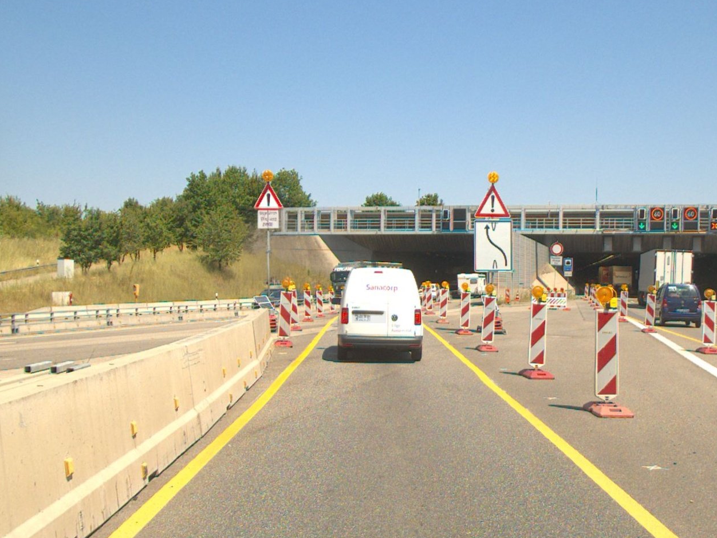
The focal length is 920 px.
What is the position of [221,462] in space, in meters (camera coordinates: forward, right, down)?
(8.21, -1.21, 1.62)

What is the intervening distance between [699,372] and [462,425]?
871cm

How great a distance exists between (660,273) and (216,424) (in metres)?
56.7

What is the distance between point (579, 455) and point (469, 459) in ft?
3.42

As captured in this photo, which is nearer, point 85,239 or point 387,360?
point 387,360

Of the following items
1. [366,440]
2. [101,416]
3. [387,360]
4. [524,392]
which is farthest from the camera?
[387,360]

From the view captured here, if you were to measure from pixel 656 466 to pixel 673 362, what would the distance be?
1212 centimetres

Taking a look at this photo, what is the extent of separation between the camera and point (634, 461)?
8194 millimetres

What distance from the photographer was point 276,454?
27.9 feet

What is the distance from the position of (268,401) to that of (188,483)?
5.01 m

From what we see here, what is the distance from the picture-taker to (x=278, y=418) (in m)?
10.7

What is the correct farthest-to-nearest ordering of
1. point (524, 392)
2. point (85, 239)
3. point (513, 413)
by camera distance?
1. point (85, 239)
2. point (524, 392)
3. point (513, 413)

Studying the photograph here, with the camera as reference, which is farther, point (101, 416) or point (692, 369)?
point (692, 369)

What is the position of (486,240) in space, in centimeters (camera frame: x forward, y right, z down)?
(2989, 417, -87)

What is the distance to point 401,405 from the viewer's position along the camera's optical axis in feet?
39.5

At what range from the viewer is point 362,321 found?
17.9m

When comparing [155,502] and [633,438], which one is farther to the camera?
[633,438]

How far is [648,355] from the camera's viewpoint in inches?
835

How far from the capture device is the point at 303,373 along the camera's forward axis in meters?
15.9

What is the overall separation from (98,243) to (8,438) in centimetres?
7486

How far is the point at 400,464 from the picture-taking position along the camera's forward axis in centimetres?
800

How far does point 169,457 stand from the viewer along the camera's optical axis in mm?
7791

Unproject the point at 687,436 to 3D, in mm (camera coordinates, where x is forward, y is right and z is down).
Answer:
(9609, 3486, 1699)
